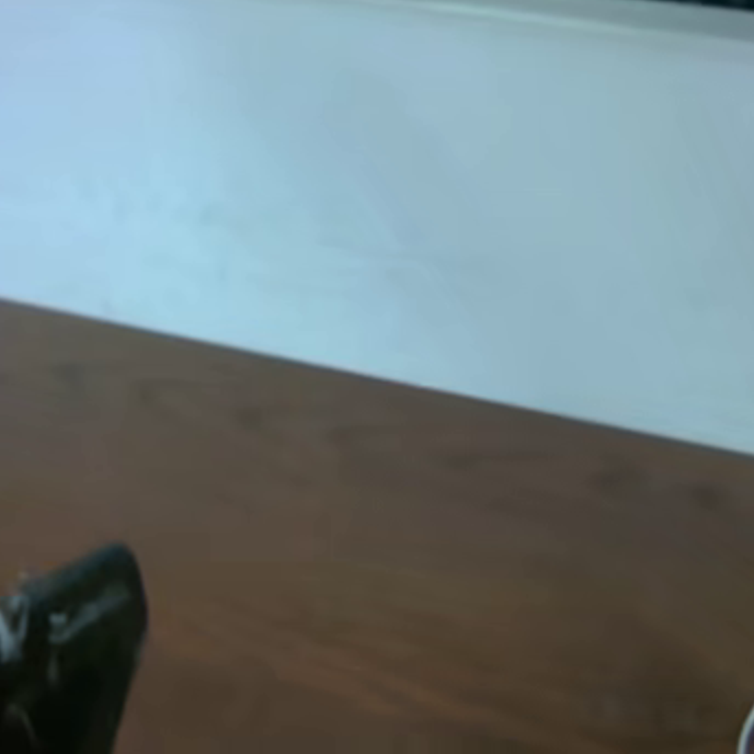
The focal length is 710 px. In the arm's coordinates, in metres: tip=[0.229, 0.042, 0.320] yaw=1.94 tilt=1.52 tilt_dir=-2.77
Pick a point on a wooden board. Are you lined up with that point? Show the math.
Wooden board: at (459, 575)
Going straight down, the gripper lands: below the picture
Error right in the picture ≈ 0.000 m
Error up in the picture ≈ 0.322 m
Picture right, in the arm's axes = (cos(yaw), sin(yaw)) = (cos(1.94), sin(1.94)) = (-0.361, 0.933)
Picture up, in the arm's axes = (-sin(yaw), cos(yaw)) = (-0.933, -0.361)
Move = error right · picture right + error up · picture up = 0.000 · (-0.361, 0.933) + 0.322 · (-0.933, -0.361) = (-0.300, -0.116) m
New position = tip + move = (0.229, 0.042) + (-0.300, -0.116) = (-0.071, -0.074) m
Length of the move = √((-0.300)² + (-0.116)²) = 0.322 m
Lined up (within 0.02 m)? 0.322 ≥ 0.02, so no
